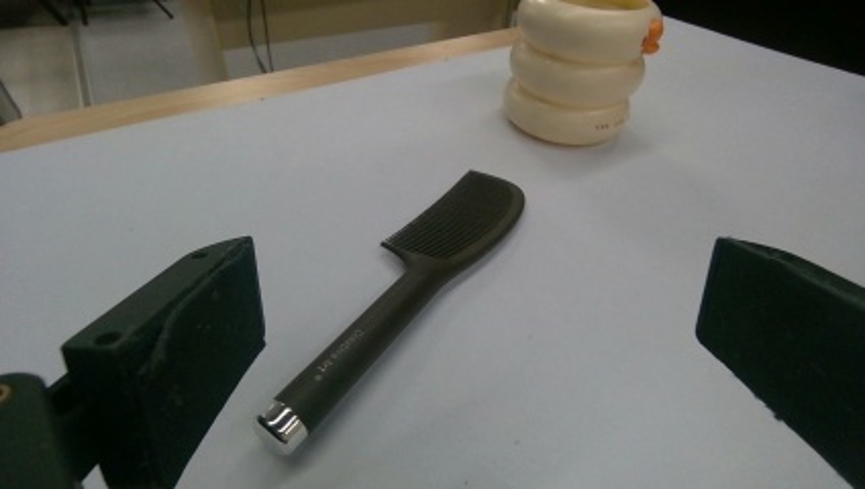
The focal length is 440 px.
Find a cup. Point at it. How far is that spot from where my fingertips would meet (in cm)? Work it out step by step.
Where the fingertips would meet: at (472, 252), depth ≈ 11.2 cm
Cup: at (582, 70), depth ≈ 30.9 cm
Ahead = object depth - fingertip depth = 30.9 - 11.2 = 19.7 cm
Right of the fingertips ≈ 9.5 cm
Down from the fingertips ≈ -12.5 cm
Straight-line distance = sqrt(ahead^2 + right^2 + down^2) = sqrt(19.7^2 + 9.5^2 + (-12.5)^2) = 25.2 cm
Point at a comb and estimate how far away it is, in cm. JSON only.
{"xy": [409, 296], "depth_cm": 21.3}
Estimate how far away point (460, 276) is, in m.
0.244
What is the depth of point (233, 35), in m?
1.375
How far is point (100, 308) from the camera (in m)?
0.212
